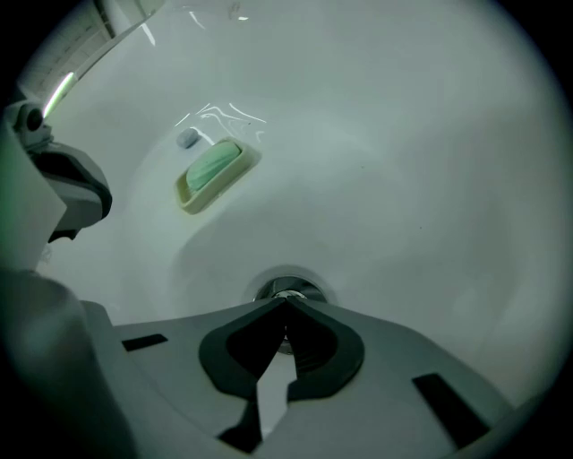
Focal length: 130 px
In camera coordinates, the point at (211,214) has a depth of 16 cm.
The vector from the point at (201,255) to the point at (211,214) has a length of 5 cm.
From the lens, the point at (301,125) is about 17 cm away.
